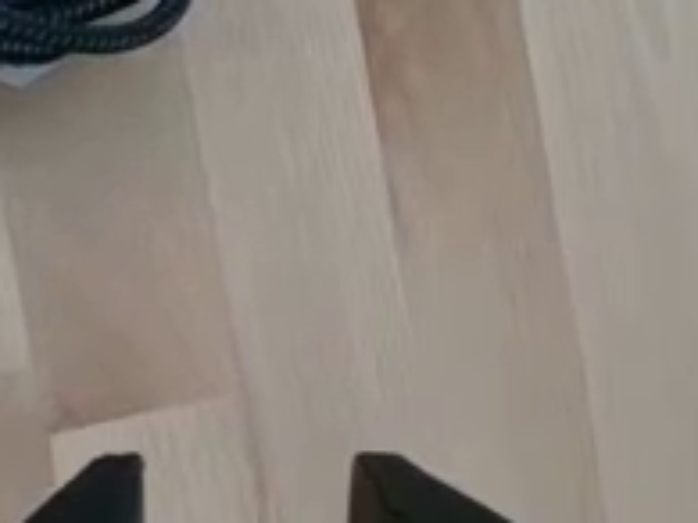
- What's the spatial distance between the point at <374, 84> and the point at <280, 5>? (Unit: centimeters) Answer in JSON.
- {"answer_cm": 3.0}
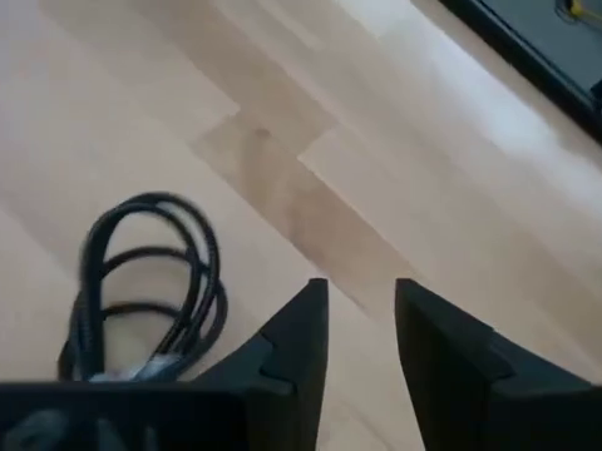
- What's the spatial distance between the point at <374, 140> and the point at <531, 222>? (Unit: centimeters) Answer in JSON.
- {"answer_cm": 14.1}
